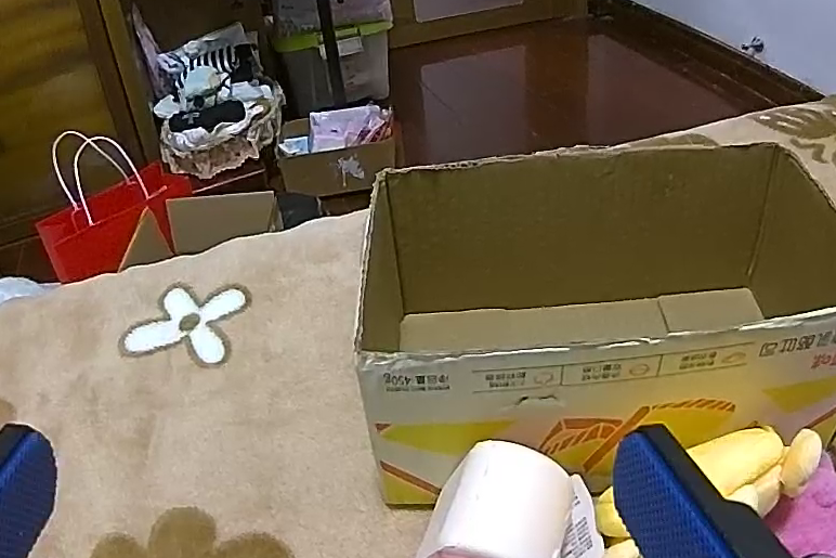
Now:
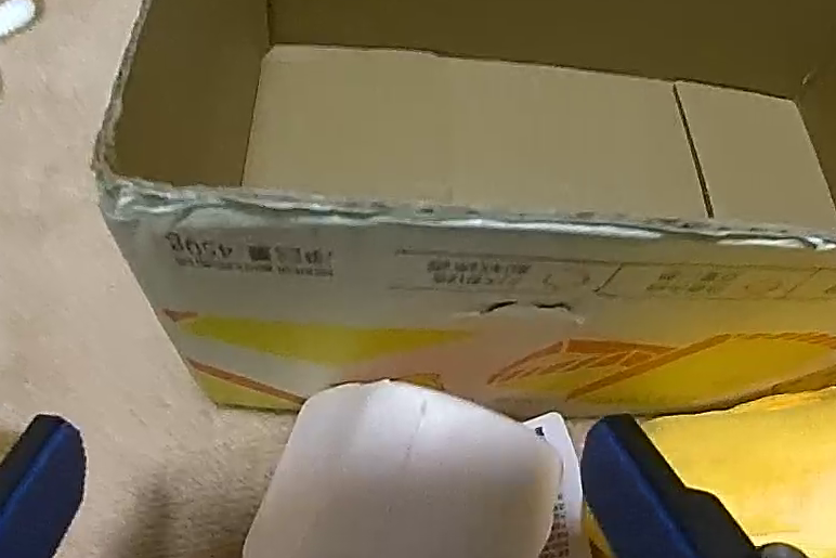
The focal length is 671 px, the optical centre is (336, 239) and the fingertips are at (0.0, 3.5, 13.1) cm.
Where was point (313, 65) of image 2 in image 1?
[431, 322]
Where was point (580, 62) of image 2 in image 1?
[589, 299]
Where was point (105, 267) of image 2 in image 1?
[319, 443]
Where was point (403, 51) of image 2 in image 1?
[483, 309]
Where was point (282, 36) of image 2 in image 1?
[411, 308]
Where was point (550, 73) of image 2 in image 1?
[571, 307]
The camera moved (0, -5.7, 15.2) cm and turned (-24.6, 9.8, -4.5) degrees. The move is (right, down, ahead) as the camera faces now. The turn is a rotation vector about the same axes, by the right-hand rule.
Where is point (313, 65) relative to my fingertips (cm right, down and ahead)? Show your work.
In image 1: (431, 322)
Lens distortion: too large to triangulate
Depth ~ 24.3 cm
Right of the camera ~ -0.8 cm
Down from the camera ~ -6.5 cm
From the fingertips = (right, down, depth) - fingertips = (-0.8, -6.5, 24.3) - (0.0, 3.5, 13.1) = (-0.8, -10.0, 11.2) cm
If I closed now, would that point be between the fingertips? no
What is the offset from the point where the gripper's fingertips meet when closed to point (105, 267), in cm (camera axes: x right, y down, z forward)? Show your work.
In image 1: (319, 443)
Lens distortion: too large to triangulate
Depth ~ 21.0 cm
Right of the camera ~ -7.5 cm
Down from the camera ~ 0.9 cm
From the fingertips = (right, down, depth) - fingertips = (-7.5, 0.9, 21.0) - (0.0, 3.5, 13.1) = (-7.5, -2.6, 7.9) cm
If I closed now, would that point be between the fingertips? no
